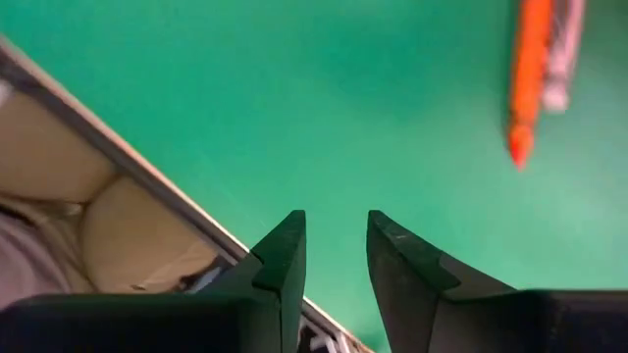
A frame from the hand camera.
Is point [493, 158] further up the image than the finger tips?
yes
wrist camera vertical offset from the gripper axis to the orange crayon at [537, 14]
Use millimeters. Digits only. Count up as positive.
69
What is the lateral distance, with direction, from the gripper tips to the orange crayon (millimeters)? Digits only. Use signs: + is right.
67
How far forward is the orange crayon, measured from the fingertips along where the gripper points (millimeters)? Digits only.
25
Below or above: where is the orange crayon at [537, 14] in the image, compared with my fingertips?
above
